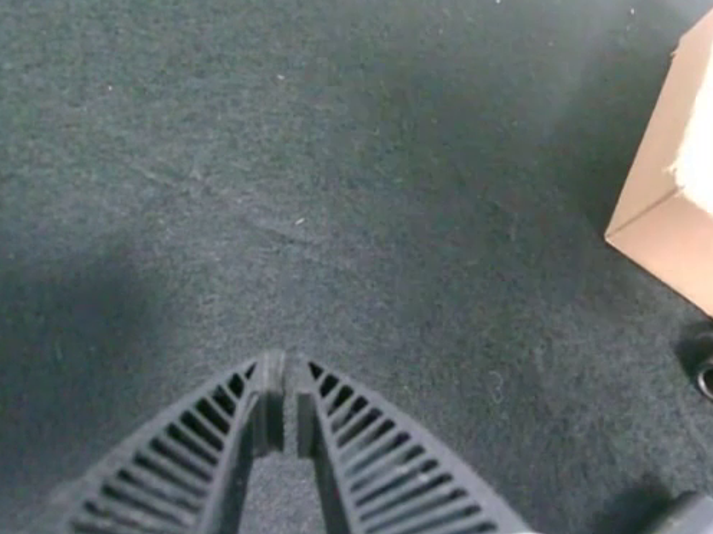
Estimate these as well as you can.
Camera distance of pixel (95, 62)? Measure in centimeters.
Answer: It's roughly 20.4 cm from the lens.
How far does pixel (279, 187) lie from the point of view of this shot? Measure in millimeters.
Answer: Depth: 206 mm.
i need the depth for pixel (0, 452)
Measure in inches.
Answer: Pixel (0, 452) sits about 6.0 in away.
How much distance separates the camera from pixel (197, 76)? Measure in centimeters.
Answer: Close to 21.3 cm.
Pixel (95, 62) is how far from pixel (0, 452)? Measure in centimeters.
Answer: roughly 12.0 cm
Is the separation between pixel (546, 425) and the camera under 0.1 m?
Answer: No.
